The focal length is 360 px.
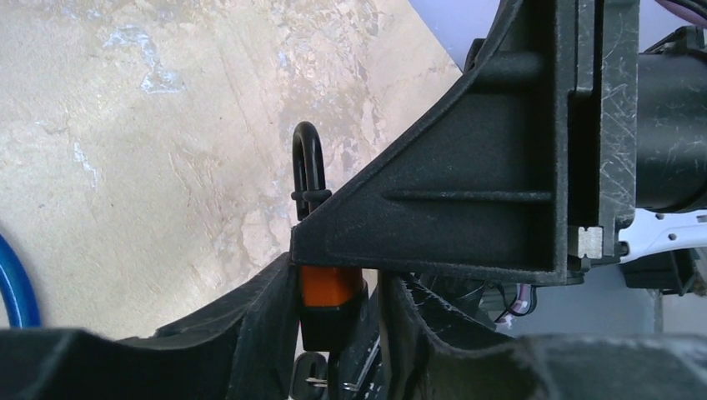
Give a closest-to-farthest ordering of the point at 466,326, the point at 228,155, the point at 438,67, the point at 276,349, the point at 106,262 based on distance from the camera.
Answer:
the point at 466,326 → the point at 276,349 → the point at 106,262 → the point at 228,155 → the point at 438,67

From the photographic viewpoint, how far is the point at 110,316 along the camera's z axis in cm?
21.4

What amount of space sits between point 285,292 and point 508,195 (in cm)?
7.3

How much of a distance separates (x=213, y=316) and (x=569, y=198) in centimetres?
10.7

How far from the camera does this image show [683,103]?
0.356 ft

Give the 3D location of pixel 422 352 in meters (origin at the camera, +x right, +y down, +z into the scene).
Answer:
(0.011, 0.026, 0.061)

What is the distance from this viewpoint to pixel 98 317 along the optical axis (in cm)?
21.0

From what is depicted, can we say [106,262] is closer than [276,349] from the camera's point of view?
No

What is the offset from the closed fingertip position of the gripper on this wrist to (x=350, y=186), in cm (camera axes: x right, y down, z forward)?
(0.5, -3.0, -3.3)

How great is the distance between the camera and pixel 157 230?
240 mm

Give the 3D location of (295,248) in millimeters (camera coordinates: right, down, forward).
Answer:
(-21, 15, 118)

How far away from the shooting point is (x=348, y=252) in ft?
0.377

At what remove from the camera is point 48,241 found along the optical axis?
206 mm

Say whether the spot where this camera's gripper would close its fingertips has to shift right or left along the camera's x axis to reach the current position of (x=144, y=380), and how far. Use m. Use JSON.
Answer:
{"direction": "left", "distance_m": 0.018}

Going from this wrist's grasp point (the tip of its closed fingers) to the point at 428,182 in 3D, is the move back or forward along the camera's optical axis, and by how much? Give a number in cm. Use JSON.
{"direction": "back", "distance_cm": 3.7}

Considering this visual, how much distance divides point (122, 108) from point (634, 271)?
79.4 cm

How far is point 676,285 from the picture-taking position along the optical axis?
1.948 ft

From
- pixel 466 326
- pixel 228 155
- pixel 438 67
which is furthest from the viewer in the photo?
pixel 438 67

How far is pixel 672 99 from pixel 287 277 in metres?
0.132

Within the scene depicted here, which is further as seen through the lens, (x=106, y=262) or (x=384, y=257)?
(x=106, y=262)

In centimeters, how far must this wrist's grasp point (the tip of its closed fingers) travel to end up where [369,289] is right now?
19.4

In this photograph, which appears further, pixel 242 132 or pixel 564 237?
pixel 242 132

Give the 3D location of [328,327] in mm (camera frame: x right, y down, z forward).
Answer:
(-10, 42, 123)

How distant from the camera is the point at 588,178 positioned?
10.6cm

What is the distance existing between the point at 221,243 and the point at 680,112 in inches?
10.21

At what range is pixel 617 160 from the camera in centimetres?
10.1

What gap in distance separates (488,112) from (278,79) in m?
0.264
